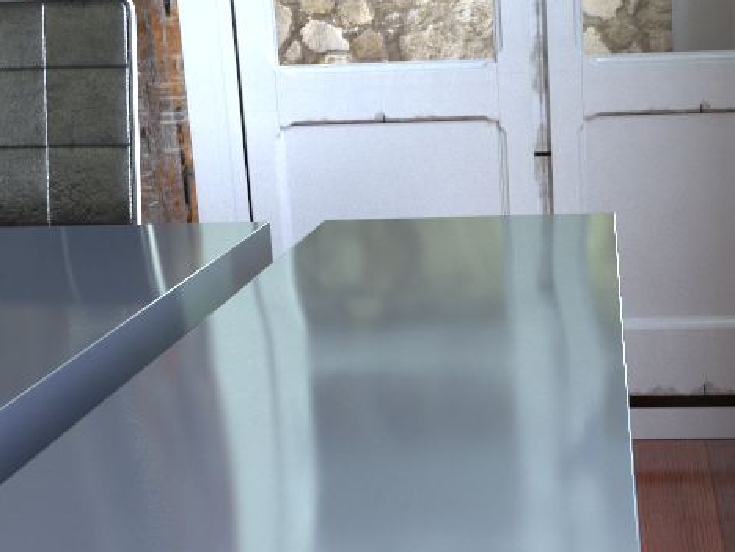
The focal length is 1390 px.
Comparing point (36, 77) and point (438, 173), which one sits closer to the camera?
point (36, 77)

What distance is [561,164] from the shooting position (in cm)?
247

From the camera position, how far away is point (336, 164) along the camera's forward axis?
255 cm

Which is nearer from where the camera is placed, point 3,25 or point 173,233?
point 173,233

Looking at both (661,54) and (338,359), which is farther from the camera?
(661,54)

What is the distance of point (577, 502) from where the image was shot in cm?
111

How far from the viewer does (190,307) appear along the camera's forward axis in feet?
5.54

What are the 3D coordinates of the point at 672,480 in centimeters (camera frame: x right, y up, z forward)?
(54, -36, 248)

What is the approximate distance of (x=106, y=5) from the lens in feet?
7.10

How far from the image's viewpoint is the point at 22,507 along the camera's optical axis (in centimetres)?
118

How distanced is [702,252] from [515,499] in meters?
1.48

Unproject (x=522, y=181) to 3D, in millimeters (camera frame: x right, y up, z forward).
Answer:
(278, 169, 2491)

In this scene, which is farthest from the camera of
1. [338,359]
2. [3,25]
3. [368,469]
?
[3,25]

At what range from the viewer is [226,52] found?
2.49 meters

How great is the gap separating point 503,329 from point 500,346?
0.04 metres

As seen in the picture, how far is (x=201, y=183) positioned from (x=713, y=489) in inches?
41.9

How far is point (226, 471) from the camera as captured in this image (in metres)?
1.21

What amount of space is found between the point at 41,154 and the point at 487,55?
0.78 m

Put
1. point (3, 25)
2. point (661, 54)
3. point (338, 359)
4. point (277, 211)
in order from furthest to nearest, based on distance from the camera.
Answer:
1. point (277, 211)
2. point (661, 54)
3. point (3, 25)
4. point (338, 359)

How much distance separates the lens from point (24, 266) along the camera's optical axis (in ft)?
5.78

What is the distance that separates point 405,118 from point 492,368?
3.89 ft

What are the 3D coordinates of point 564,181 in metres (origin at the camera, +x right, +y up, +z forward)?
(0.35, 0.17, 2.48)

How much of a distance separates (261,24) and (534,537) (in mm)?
1565
